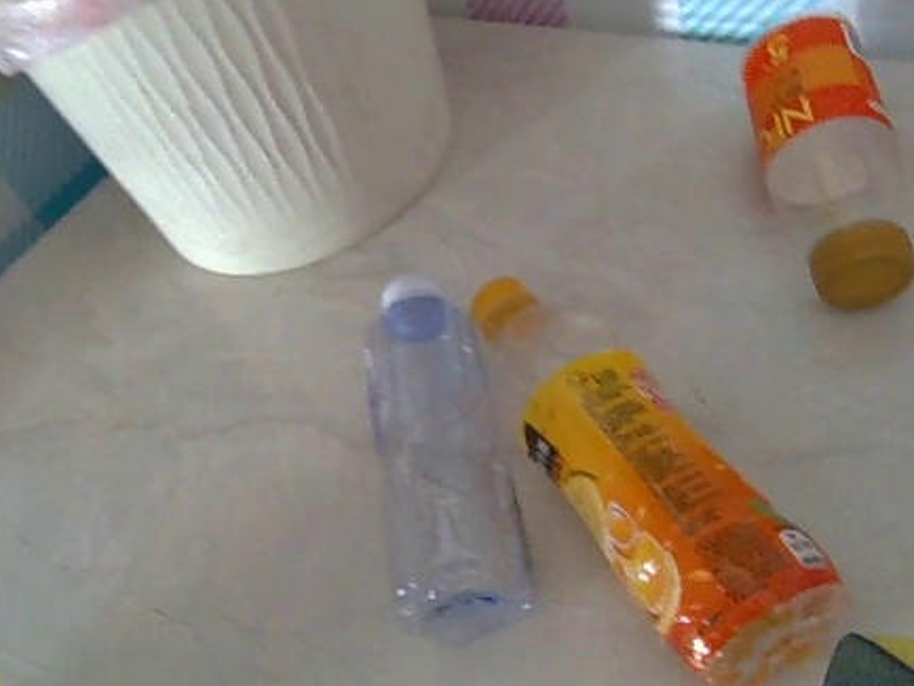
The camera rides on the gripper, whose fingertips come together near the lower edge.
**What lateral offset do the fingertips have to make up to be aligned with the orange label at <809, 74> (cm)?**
right: 19.4cm

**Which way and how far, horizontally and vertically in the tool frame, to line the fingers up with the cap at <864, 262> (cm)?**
right: 19.6cm; down: 4.1cm

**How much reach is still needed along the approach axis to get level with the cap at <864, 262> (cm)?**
26.8cm

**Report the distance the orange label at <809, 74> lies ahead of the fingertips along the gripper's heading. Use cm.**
34.9cm

